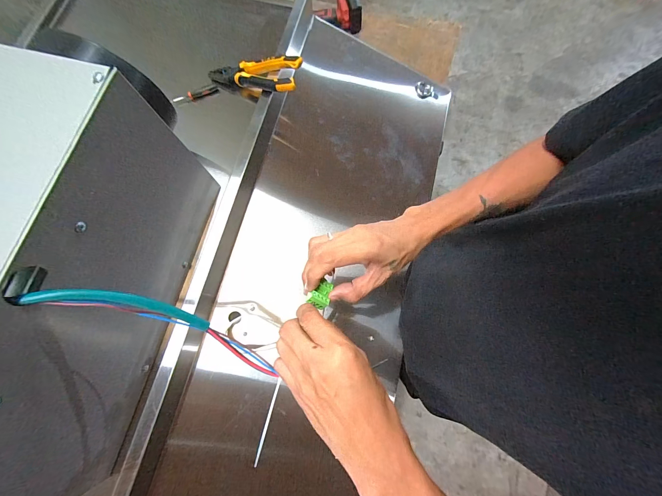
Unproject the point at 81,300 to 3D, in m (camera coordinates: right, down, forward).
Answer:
(-0.195, 0.041, 0.224)

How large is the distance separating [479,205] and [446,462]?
1291 millimetres

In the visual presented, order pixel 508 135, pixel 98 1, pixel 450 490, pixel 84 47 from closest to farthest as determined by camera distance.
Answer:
pixel 84 47 → pixel 98 1 → pixel 450 490 → pixel 508 135

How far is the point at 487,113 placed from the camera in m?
1.57

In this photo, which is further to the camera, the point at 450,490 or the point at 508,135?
the point at 508,135

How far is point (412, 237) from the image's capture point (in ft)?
1.10

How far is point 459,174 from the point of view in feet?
4.91

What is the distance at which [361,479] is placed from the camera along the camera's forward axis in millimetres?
228

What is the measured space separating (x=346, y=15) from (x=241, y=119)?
1.683 ft

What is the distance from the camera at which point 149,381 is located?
37.6 cm

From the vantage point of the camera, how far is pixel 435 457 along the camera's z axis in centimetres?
119.1

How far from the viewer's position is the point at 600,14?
1677 millimetres

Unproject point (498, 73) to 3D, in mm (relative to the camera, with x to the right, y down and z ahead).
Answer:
(961, -1000, 1637)

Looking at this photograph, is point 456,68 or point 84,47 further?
point 456,68

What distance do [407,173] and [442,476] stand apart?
1.26 m

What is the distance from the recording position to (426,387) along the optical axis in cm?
45.7

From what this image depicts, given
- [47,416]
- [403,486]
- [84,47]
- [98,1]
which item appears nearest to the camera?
[403,486]

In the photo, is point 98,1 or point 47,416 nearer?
point 47,416

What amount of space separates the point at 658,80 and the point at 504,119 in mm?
1589

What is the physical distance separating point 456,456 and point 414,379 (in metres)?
1.04

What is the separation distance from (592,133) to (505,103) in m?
1.62

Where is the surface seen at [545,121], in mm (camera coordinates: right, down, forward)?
(1126, -662, 1500)

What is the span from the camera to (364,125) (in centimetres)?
56.4
